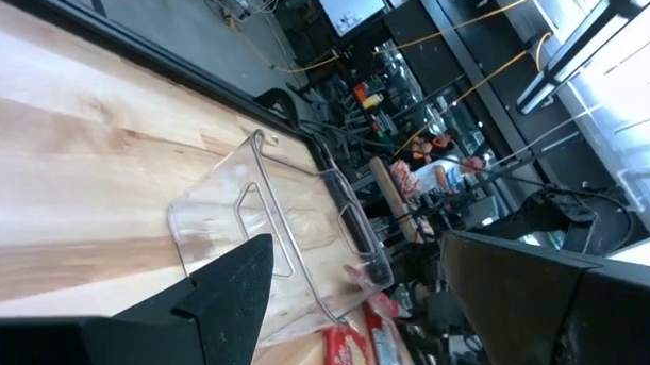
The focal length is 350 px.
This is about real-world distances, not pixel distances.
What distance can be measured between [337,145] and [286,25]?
1.502 metres

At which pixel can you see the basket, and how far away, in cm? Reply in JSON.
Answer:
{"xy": [281, 222], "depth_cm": 25.2}

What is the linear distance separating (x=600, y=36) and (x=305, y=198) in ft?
7.879

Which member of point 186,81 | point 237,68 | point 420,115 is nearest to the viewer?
point 186,81

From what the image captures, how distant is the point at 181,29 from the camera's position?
234.2 cm

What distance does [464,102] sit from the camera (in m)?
3.537

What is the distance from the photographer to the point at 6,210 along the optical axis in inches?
7.43

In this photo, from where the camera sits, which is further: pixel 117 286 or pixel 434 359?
pixel 434 359

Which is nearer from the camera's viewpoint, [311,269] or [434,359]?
[311,269]

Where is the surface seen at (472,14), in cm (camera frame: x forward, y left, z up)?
(359.0, -153.7, 174.9)

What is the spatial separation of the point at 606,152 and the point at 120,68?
3.773 metres

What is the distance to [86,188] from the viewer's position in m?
0.242

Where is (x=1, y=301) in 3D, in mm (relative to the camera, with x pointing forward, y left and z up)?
(165, 158, -58)

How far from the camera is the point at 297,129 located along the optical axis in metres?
0.756

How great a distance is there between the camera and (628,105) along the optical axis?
2.598 m

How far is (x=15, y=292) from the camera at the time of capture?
0.564 ft

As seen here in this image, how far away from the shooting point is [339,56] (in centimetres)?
364.4

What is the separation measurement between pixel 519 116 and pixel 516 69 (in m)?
0.494
